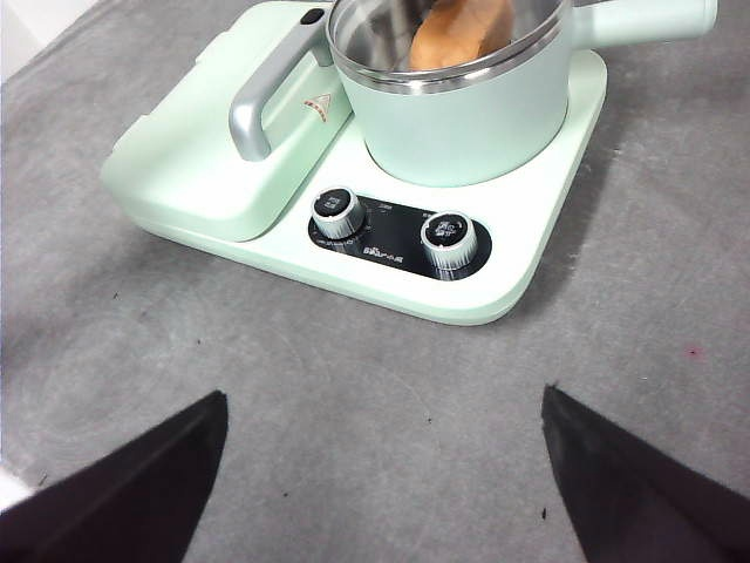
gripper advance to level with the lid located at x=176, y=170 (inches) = 11.9
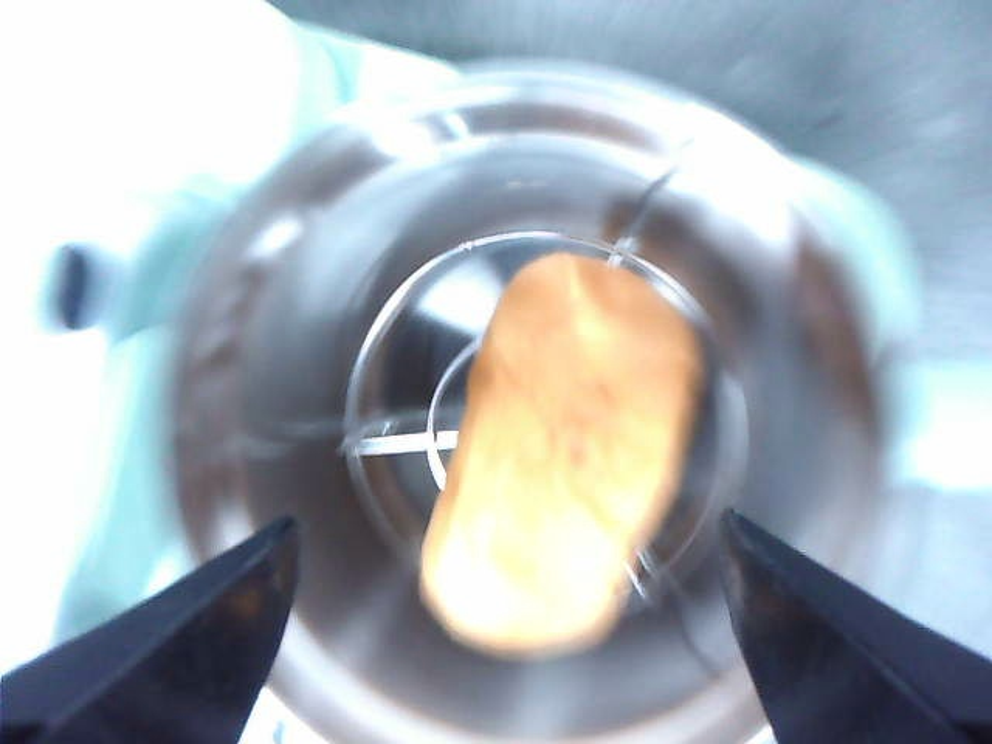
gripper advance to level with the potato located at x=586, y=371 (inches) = 1.8
